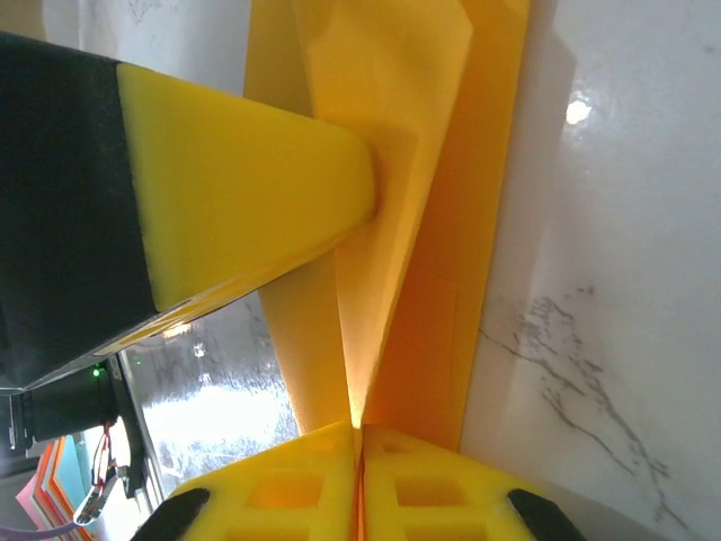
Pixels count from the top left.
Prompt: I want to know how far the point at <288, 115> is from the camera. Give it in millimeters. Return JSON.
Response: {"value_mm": 69}

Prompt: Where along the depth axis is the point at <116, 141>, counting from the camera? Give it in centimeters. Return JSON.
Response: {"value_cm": 6.0}

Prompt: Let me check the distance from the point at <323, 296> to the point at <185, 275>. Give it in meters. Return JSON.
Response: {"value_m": 0.050}

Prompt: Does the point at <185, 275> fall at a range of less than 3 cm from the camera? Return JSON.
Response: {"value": false}

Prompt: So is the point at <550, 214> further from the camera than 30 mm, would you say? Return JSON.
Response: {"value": true}

